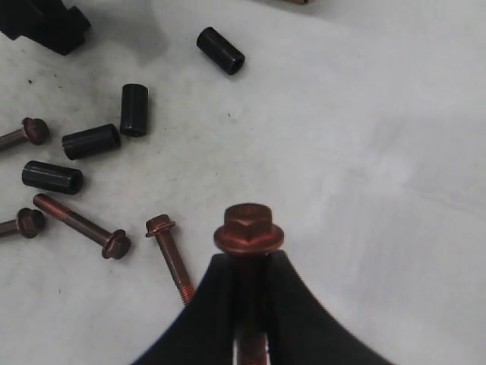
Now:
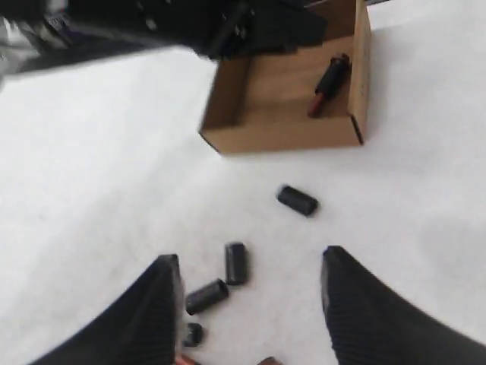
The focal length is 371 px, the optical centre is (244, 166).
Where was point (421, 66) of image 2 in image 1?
out of view
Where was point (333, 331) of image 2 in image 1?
on the gripper
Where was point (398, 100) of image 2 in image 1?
out of view
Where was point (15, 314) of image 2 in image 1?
out of view
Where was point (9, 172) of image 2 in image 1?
out of view
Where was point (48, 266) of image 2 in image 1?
out of view
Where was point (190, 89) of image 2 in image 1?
out of view
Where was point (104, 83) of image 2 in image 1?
out of view
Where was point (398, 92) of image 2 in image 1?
out of view
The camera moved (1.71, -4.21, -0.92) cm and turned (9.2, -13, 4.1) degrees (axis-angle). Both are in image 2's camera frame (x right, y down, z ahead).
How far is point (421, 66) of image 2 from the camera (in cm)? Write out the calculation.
In image 1: out of view, so can't triangulate
Estimated depth ≈ 29.7 cm
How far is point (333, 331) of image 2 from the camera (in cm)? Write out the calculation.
In image 1: it moves with the camera, so can't triangulate
Estimated depth ≈ 10.5 cm
